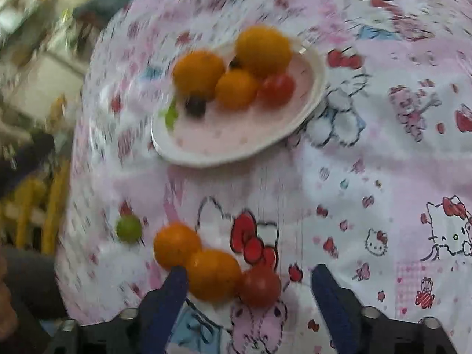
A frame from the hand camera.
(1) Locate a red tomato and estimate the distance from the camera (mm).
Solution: (260, 285), 149 mm
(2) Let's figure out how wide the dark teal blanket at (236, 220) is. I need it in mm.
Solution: not in frame
